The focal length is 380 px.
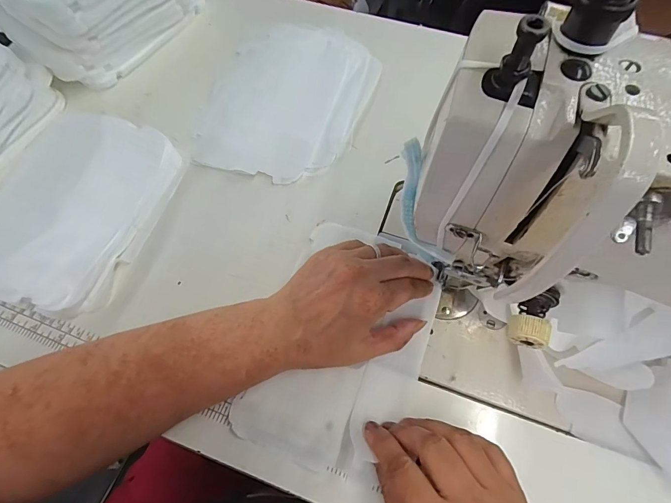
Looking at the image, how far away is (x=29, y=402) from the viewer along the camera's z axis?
9.02 inches

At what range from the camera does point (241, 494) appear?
384mm

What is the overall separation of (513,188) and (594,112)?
0.037 m

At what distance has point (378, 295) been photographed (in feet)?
0.880

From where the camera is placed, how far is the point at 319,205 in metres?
0.374

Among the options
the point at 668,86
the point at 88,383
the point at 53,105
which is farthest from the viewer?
the point at 53,105

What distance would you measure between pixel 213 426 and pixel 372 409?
120 millimetres

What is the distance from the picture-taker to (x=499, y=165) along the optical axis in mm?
148

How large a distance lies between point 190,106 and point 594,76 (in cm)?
40.2

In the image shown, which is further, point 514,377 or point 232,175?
point 232,175

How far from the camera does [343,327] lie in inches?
10.60

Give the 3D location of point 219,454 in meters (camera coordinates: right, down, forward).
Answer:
(-0.085, 0.149, 0.279)

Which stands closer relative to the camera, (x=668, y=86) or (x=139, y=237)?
(x=668, y=86)

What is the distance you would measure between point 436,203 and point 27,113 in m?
0.440

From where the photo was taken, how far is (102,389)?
24.0 centimetres

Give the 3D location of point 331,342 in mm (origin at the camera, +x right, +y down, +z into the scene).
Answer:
(-3, 65, 272)

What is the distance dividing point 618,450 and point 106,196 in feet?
1.521

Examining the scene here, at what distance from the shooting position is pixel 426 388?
0.300 meters

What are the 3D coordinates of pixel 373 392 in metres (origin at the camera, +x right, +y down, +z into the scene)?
(0.030, 0.110, 0.296)

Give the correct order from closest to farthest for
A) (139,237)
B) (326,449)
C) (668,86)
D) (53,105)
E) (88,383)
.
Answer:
(668,86), (88,383), (326,449), (139,237), (53,105)

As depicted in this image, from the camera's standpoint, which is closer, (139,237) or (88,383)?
(88,383)

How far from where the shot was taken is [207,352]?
259 mm

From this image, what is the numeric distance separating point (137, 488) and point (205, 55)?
519 mm
